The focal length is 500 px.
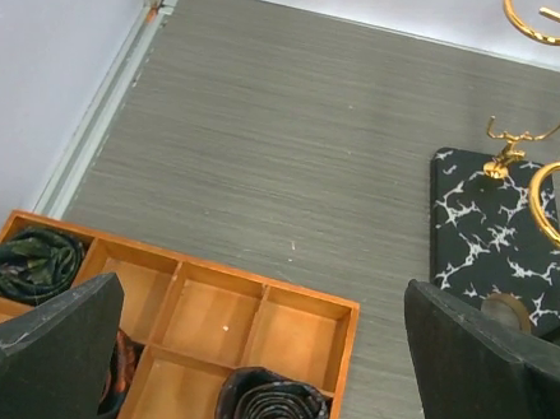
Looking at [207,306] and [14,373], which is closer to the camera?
[14,373]

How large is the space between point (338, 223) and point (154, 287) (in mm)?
208

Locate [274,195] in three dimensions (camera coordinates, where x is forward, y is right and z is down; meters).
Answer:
(0.566, -0.006, -0.015)

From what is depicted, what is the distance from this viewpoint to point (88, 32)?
61.3 cm

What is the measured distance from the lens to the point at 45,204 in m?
0.580

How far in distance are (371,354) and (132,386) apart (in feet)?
0.743

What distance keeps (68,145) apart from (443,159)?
1.502 ft

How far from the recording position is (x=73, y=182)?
56.5 cm

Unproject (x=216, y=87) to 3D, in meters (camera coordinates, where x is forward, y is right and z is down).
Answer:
(0.640, -0.081, -0.155)

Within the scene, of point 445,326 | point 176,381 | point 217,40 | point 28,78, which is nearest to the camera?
point 445,326

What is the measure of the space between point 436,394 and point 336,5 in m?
0.697

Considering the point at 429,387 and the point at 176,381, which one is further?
the point at 176,381

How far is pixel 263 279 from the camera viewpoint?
0.462m

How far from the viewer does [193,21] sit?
0.698 m

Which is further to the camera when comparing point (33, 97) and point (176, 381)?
point (33, 97)

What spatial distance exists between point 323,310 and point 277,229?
108 millimetres

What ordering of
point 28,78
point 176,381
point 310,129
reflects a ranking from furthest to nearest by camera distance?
point 310,129 > point 28,78 > point 176,381

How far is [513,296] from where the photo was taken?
50.8 centimetres

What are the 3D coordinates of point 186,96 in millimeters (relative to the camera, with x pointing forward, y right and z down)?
(628, -116, -141)

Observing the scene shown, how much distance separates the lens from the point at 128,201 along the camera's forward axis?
546 mm

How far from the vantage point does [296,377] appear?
464mm

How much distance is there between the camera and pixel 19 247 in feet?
1.433

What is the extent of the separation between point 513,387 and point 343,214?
1.570 feet
